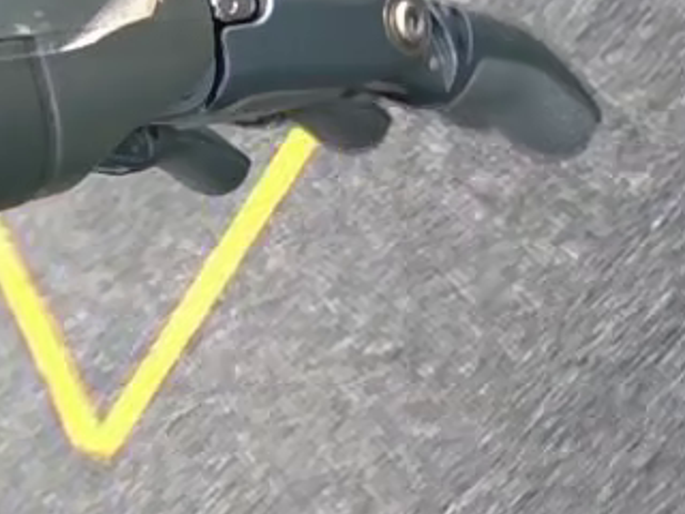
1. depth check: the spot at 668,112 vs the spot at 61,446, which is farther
The spot at 61,446 is farther.
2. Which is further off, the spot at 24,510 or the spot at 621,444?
The spot at 24,510 is further away.
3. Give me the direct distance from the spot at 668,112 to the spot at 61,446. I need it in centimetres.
Roughly 66.8cm.
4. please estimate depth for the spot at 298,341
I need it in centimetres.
That's 77.6cm.
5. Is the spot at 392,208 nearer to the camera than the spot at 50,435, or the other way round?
The spot at 392,208 is nearer the lens.
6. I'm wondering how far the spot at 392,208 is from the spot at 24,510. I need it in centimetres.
They're about 52.7cm apart.
